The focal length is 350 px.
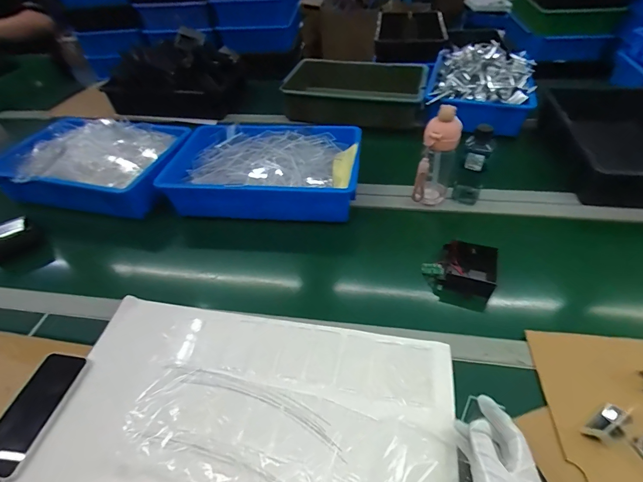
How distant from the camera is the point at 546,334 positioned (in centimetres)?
52.8

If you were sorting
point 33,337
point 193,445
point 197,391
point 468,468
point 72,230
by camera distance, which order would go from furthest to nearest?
point 72,230 > point 33,337 > point 197,391 > point 193,445 > point 468,468

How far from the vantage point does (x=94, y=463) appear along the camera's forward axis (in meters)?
0.442

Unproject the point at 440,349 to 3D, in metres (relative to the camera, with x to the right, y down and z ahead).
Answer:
(0.177, 0.162, 0.514)

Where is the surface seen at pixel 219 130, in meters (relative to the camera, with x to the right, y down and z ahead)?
(-0.269, -0.292, 0.915)

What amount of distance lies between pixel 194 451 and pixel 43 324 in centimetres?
39.6

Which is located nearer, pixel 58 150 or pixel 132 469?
pixel 132 469

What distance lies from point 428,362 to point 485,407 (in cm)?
11.1

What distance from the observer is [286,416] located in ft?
1.547

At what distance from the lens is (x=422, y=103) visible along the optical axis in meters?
1.005

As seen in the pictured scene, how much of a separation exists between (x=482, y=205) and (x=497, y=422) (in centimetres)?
48.9

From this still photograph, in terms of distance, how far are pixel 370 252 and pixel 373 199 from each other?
0.155 m

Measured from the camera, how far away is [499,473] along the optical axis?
0.349 m

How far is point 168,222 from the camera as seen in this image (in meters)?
0.855

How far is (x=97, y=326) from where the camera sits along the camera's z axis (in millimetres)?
623

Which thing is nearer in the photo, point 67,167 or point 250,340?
point 250,340

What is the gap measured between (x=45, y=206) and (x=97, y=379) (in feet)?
2.303

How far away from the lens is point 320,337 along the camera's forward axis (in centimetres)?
54.3

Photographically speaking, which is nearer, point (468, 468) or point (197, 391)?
point (468, 468)

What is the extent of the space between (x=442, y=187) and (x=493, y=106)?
349 millimetres

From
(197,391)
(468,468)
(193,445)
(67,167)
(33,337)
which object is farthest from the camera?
(67,167)

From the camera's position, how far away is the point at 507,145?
1.075 meters

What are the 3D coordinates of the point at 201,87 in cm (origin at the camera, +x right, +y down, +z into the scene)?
(-41.8, -53.2, 120.0)
